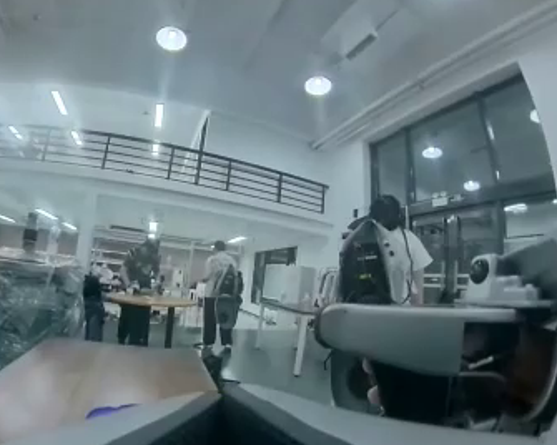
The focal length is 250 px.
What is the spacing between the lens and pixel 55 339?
2.062ft

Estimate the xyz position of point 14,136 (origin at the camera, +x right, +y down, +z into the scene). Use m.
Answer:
(-5.427, -2.189, 3.553)

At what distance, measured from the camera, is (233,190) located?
5.985 metres

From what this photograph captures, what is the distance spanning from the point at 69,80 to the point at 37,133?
4.580ft

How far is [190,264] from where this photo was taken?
549.4 centimetres

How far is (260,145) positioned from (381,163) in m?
3.121

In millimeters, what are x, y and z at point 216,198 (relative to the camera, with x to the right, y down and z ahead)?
(-1278, -533, 5235)

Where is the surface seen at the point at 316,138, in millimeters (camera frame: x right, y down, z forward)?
(1143, -2451, 7483)

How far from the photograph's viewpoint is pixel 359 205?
20.825 ft

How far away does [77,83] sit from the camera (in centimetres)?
432.8

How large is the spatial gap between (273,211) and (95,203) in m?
3.882

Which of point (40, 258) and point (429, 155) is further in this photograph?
point (429, 155)

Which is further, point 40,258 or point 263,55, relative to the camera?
point 263,55

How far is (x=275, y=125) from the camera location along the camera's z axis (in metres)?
6.966

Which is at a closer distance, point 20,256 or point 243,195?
point 20,256

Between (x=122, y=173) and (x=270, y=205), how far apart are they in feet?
10.804

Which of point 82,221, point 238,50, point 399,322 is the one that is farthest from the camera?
point 238,50

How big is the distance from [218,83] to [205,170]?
6.748ft

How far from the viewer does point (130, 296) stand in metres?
2.235

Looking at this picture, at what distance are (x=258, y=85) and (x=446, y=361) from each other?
6.542m

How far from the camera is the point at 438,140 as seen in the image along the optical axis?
5.051m

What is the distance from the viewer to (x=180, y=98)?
5686 mm

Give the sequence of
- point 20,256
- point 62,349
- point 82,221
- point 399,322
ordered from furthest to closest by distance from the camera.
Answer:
point 82,221 > point 20,256 > point 62,349 > point 399,322
